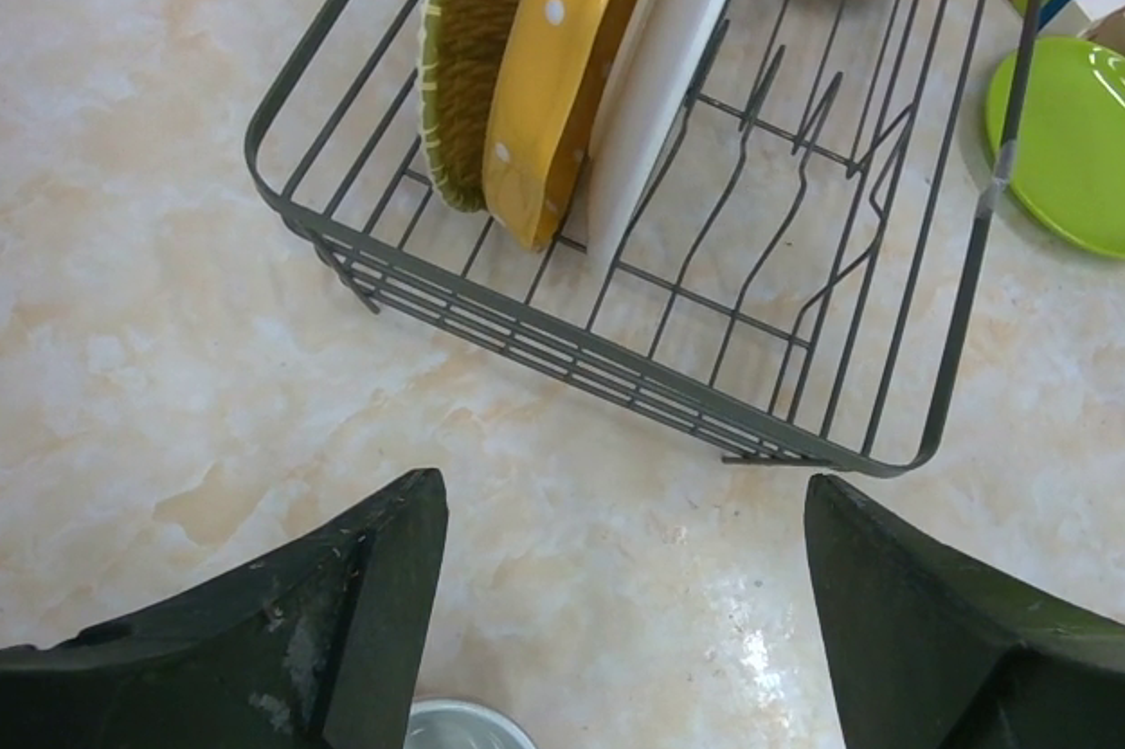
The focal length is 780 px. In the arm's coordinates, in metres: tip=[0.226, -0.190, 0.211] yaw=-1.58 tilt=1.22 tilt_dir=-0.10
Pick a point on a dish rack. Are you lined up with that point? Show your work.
Dish rack: at (762, 323)
Where the gripper would land if it went straight down: (513, 591)
Gap right in the image ≈ 0.118 m
Gap up in the image ≈ 0.133 m
Image right, in the arm's axes = (cos(yaw), sin(yaw)) = (cos(-1.58), sin(-1.58)) = (-0.009, -1.000)
Image up, in the arm's axes = (-sin(yaw), cos(yaw)) = (1.000, -0.009)
Move = gap right × image right + gap up × image up = 0.118 × (-0.009, -1.000) + 0.133 × (1.000, -0.009) = (0.132, -0.119) m
New position = tip + move = (0.226, -0.190) + (0.132, -0.119) = (0.358, -0.309) m
Distance to move = √(0.132² + (-0.119)²) = 0.178 m
Lined up (within 0.02 m)? 0.178 ≥ 0.02, so no
